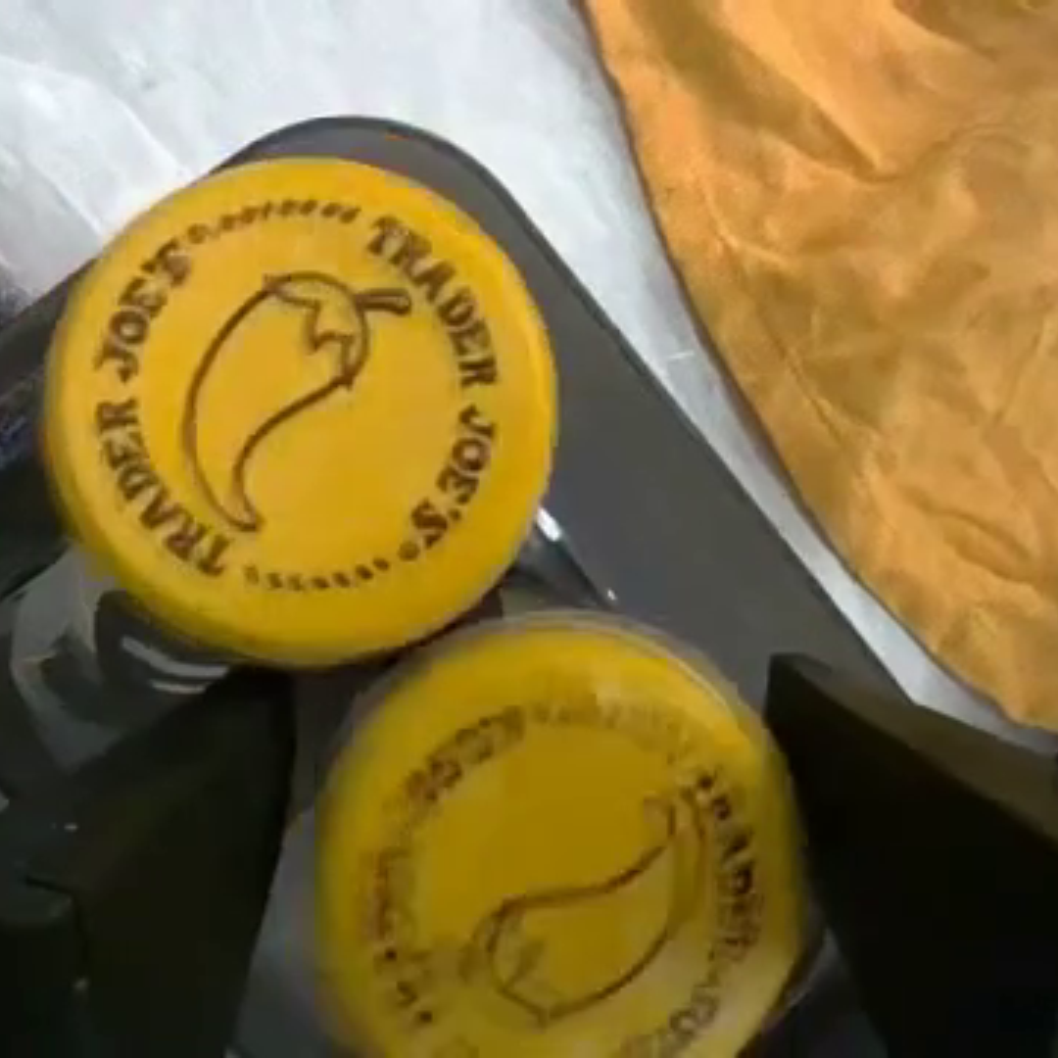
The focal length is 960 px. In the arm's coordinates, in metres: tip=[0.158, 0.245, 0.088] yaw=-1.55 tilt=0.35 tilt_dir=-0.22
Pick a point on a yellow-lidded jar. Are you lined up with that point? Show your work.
Yellow-lidded jar: at (559, 909)
Spot straight below the gripper: (542, 695)
Gap right in the image ≈ -0.003 m
Gap up in the image ≈ -0.013 m
Image right, in the arm's axes = (cos(yaw), sin(yaw)) = (cos(-1.55), sin(-1.55)) = (0.021, -1.000)
Image up, in the arm's axes = (-sin(yaw), cos(yaw)) = (1.000, 0.021)
Move = gap right × image right + gap up × image up = -0.003 × (0.021, -1.000) + (-0.013) × (1.000, 0.021) = (-0.013, 0.003) m
Target = tip + move = (0.158, 0.245) + (-0.013, 0.003) = (0.145, 0.248) m
Distance to move = √((-0.013)² + 0.003²) = 0.013 m
Lined up (within 0.02 m)? 0.013 < 0.02, so yes
